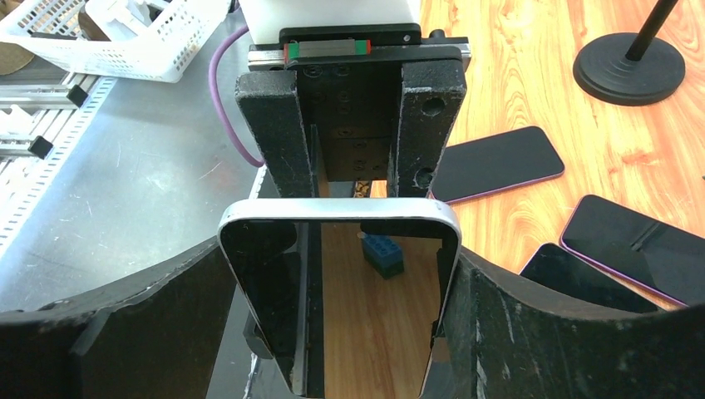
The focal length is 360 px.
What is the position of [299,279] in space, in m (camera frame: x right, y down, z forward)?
(-0.017, 0.028, 0.120)

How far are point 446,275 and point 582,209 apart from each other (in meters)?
0.316

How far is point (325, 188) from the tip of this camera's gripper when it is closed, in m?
0.030

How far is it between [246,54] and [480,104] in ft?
1.276

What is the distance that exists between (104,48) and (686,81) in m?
0.775

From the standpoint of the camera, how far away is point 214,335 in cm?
12.3

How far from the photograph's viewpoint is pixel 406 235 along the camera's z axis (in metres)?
0.103

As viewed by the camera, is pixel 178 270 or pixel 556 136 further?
pixel 556 136

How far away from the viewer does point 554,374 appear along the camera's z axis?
2.41 inches

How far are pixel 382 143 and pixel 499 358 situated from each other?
0.103 m

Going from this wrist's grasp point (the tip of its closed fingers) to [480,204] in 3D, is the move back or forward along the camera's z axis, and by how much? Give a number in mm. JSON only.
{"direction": "forward", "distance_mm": 237}

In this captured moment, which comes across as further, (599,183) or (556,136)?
(556,136)

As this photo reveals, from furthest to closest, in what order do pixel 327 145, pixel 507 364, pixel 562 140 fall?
pixel 562 140 → pixel 327 145 → pixel 507 364

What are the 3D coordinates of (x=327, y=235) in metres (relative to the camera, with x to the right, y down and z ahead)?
(-0.006, 0.011, 0.106)

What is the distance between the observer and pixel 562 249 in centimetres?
33.9

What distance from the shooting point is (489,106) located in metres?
0.450

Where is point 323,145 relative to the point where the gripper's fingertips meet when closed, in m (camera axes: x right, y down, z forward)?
(-0.006, -0.042, 0.014)

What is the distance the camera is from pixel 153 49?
524 millimetres

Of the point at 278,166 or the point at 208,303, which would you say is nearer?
the point at 208,303

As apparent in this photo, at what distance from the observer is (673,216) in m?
0.342

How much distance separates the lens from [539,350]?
6.5 cm

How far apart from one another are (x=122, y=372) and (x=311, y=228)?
0.179 feet

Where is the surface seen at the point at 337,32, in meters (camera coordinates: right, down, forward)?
(-0.004, -0.057, 0.123)

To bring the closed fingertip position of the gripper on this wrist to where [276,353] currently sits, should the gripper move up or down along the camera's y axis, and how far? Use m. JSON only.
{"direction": "down", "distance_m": 0.047}

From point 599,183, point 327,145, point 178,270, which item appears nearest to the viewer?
point 178,270

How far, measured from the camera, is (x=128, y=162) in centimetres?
52.0

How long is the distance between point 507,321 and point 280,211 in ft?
0.207
